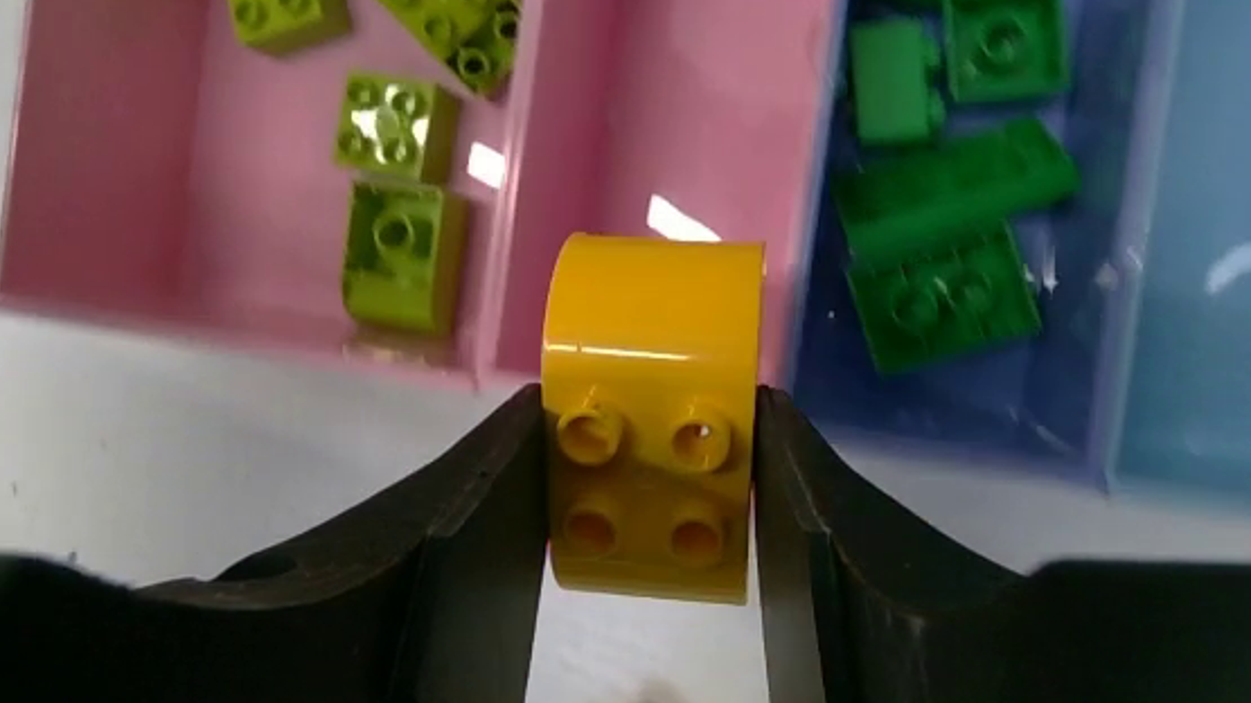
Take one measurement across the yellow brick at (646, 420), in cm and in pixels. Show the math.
True size ~ 5.7 cm
Opposite edges: (637, 595), (656, 237)
Apparent size = sqrt((656 - 637)**2 + (595 - 237)**2) = 359 px
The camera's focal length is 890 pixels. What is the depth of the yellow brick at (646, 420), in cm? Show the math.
Distance from the camera = focal length * true size / apparent size = 890 * 5.7 / 359 = 14.1 cm
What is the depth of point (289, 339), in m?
0.252
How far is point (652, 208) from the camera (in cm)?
28.4
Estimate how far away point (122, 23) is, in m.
0.274
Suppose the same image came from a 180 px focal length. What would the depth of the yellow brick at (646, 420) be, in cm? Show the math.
Distance from the camera = focal length * true size / apparent size = 180 * 5.7 / 359 = 2.9 cm
